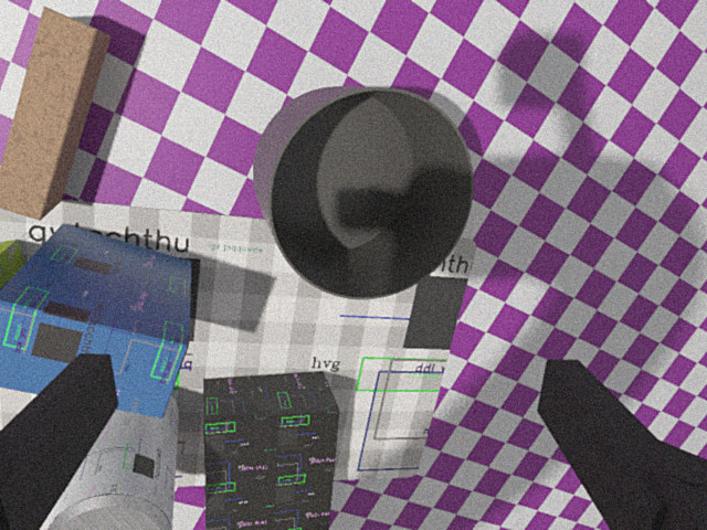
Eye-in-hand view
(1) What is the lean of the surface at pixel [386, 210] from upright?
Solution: 90 deg.
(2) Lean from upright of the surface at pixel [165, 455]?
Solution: 0 deg.
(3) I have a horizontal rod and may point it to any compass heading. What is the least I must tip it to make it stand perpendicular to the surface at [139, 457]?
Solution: 0 deg.
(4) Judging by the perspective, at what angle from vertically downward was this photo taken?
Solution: 26 deg.
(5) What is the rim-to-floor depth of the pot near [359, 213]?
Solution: 3.3 inches.
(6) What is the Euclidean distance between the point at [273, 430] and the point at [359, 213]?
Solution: 6.5 inches.
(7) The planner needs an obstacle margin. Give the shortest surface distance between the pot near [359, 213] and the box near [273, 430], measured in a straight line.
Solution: 4.0 inches.
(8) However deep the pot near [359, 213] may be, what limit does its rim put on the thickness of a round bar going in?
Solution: 4.5 inches.
